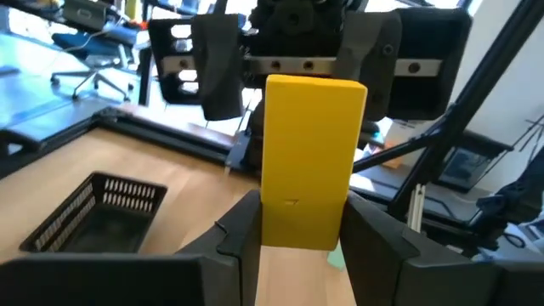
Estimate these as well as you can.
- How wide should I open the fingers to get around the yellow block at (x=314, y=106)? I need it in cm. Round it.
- 3 cm.
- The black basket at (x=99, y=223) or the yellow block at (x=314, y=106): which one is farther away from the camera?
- The black basket.
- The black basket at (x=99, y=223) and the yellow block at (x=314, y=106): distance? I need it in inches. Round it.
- 17 in.
